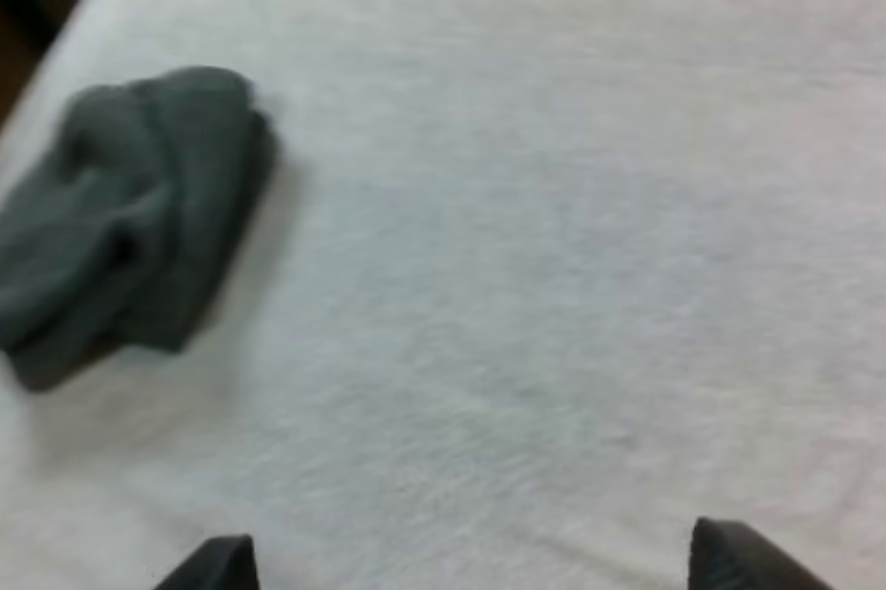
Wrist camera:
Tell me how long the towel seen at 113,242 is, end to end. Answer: 8.4 in
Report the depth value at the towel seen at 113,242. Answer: 20.9 in
